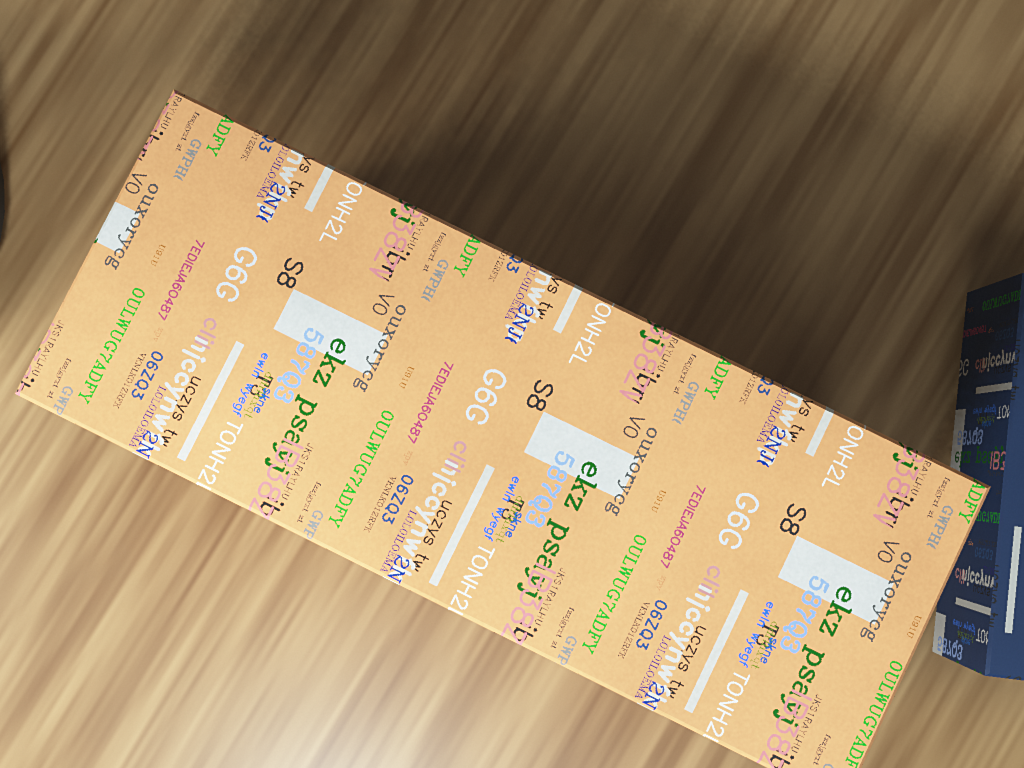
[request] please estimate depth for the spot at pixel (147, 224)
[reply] 21.0 cm.
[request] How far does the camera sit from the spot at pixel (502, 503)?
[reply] 20.7 cm.
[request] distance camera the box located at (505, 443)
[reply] 20.7 cm.
